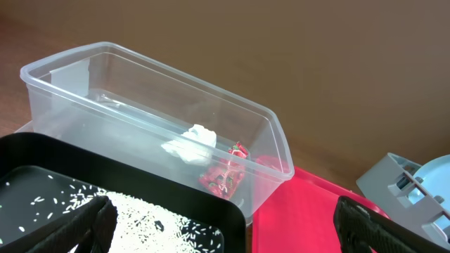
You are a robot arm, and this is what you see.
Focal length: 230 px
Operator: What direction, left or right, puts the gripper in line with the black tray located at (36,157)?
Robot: left
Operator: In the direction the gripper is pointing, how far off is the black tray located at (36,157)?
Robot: about 14.2 centimeters
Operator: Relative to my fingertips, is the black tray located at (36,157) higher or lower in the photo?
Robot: higher
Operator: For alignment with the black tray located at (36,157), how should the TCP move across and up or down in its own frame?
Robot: left: 21.2 centimeters, down: 7.0 centimeters
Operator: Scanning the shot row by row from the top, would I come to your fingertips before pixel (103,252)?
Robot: yes
